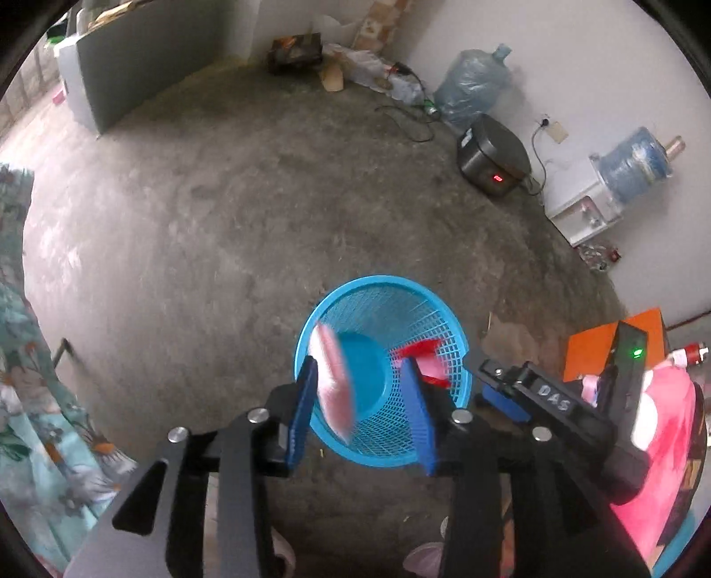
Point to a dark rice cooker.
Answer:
493,162
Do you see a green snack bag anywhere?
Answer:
no
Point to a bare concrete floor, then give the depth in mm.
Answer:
213,231, 520 mm
